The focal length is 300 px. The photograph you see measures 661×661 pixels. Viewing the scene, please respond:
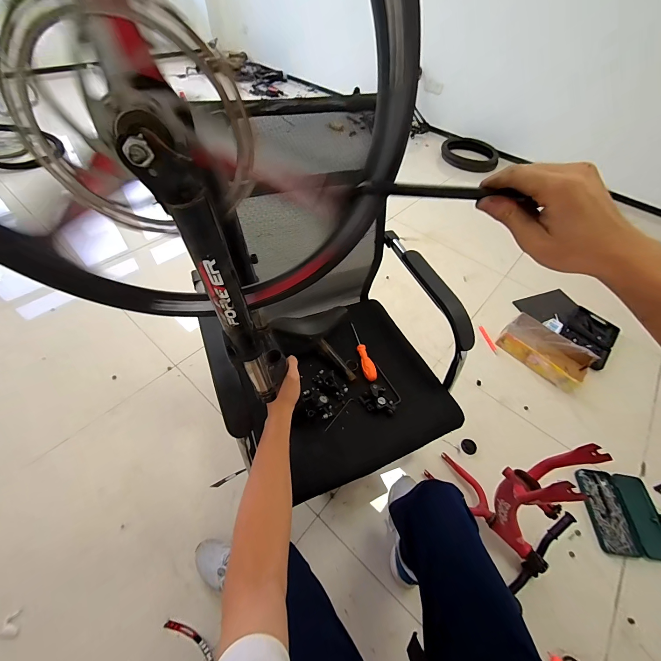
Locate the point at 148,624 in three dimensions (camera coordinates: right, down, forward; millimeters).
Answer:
(-463, 746, 774)

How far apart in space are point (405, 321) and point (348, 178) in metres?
1.298

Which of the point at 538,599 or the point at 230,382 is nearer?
the point at 230,382

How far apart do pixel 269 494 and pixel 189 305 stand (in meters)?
0.264

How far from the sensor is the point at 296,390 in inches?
20.71

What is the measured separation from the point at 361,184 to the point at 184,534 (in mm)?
1058

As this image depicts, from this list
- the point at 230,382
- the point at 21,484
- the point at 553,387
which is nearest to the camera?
the point at 230,382

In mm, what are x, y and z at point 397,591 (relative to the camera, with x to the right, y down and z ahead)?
(187, 730, 852)

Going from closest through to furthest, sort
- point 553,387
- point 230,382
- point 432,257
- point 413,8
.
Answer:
point 413,8, point 230,382, point 553,387, point 432,257

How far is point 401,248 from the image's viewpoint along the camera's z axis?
31.68 inches

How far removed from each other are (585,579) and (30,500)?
1.703 meters

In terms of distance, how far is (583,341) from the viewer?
1.433 metres

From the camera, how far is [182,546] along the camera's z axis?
0.877 meters

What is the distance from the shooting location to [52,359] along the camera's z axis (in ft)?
3.954

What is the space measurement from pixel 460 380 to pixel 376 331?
643mm

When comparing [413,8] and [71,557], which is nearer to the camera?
[413,8]

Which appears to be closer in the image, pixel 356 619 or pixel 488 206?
pixel 488 206

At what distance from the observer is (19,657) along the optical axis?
728mm

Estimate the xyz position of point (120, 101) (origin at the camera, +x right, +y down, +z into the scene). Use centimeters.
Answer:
(-13.7, -14.9, 19.8)

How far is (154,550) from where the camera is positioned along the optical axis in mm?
854

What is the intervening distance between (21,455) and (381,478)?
1.221m

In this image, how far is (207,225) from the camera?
23.8 centimetres

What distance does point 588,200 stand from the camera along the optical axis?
0.761 feet
